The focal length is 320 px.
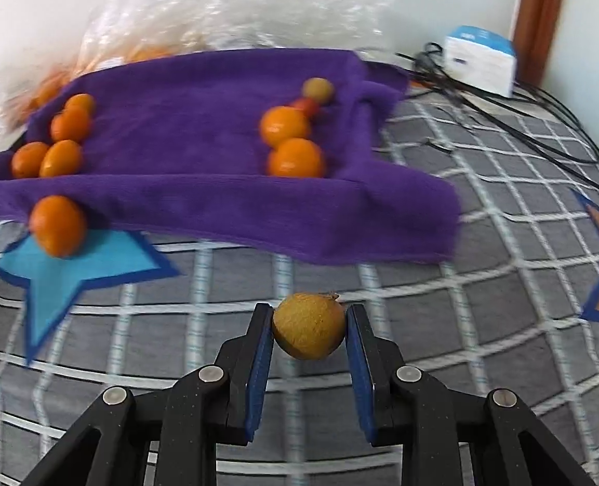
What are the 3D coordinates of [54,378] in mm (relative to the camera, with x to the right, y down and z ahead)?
(-127, 71, 118)

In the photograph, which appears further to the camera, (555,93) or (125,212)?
(555,93)

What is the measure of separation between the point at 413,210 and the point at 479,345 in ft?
0.241

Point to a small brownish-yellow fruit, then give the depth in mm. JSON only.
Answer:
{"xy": [310, 325], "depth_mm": 101}

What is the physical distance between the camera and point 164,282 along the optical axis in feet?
0.521

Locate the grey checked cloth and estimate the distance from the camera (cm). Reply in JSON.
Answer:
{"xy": [486, 293], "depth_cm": 14.2}

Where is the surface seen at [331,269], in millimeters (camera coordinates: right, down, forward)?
(16, 13, 161)

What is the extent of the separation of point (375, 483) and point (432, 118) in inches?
10.40

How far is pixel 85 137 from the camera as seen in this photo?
24.2 centimetres

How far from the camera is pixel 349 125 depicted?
0.201m

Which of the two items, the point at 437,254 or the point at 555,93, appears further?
the point at 555,93

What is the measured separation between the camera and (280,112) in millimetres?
203

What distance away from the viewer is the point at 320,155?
0.581ft

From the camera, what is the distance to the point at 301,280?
158mm

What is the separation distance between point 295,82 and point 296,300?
0.242 m

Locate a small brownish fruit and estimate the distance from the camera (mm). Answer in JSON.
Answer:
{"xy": [318, 89], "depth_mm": 246}

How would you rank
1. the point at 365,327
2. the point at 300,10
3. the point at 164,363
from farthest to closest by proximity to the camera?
the point at 300,10 > the point at 164,363 > the point at 365,327

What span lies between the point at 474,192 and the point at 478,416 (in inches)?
6.11

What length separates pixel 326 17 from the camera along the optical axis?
32.5 cm

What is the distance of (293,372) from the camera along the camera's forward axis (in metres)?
0.129
